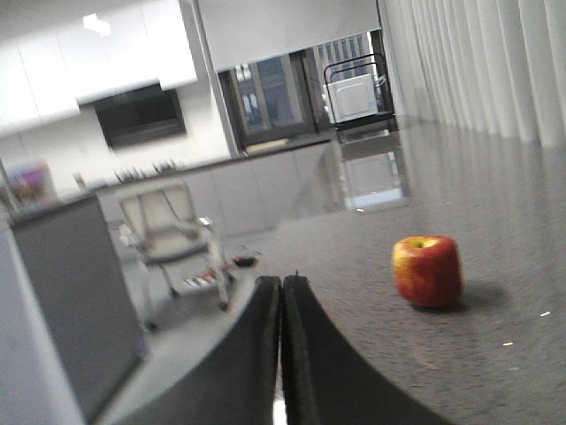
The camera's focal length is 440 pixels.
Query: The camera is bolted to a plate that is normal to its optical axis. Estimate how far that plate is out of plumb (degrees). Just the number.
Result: 11
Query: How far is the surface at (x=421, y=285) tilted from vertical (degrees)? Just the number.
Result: 1
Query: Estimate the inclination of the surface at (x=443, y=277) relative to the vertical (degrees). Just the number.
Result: 2
